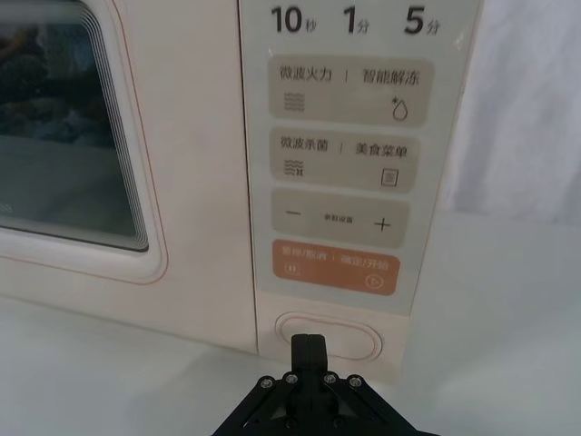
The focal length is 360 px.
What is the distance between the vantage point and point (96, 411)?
0.195m

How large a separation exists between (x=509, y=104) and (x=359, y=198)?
0.345m

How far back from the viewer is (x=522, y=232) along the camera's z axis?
0.358m

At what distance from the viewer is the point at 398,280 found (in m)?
0.159

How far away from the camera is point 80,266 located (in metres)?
0.215

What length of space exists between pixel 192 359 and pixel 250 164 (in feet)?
0.461

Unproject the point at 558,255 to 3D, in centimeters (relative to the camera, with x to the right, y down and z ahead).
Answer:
(24.7, 3.3, 32.5)

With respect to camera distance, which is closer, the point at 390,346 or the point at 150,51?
the point at 150,51

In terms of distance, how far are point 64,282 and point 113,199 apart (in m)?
0.082

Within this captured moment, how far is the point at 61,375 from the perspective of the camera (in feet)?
0.700

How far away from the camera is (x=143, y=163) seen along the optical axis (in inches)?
6.58

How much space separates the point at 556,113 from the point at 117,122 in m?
0.434

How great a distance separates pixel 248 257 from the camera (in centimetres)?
17.5

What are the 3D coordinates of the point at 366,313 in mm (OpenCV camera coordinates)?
(37, 45, 174)

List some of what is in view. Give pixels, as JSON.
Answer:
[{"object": "button", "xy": [329, 336]}]

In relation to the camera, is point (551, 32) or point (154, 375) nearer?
point (154, 375)

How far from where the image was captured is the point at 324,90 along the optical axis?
128 millimetres

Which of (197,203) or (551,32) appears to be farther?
(551,32)
